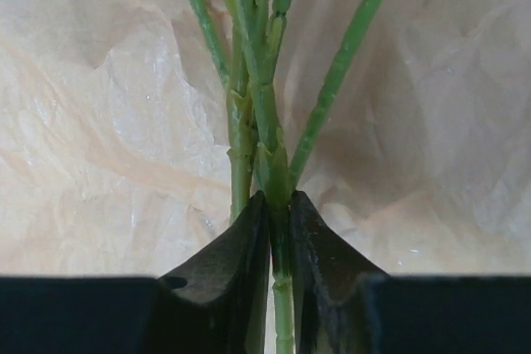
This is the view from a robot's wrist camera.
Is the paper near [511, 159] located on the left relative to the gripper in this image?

No

